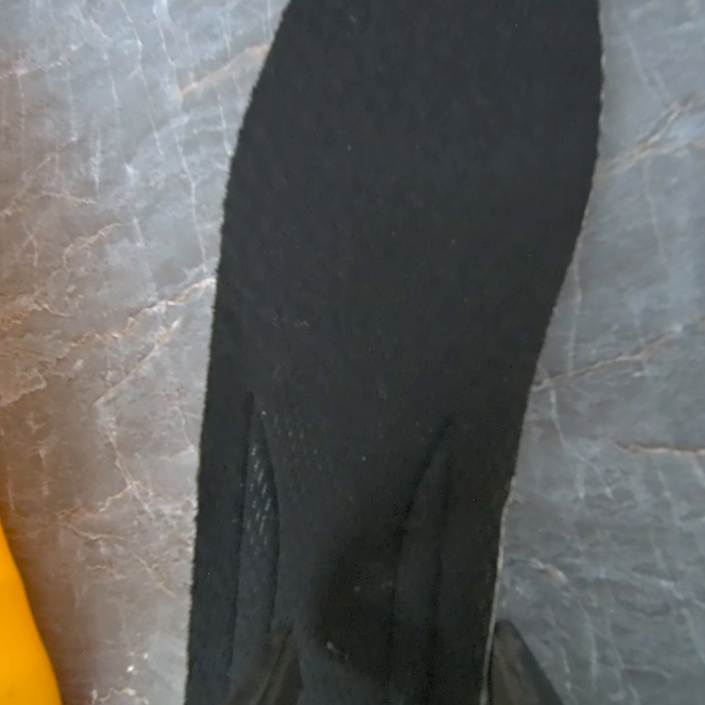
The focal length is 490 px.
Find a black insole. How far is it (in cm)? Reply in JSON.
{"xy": [401, 260], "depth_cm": 9.4}
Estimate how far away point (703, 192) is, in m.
0.087
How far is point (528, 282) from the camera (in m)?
0.090
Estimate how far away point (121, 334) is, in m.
0.132
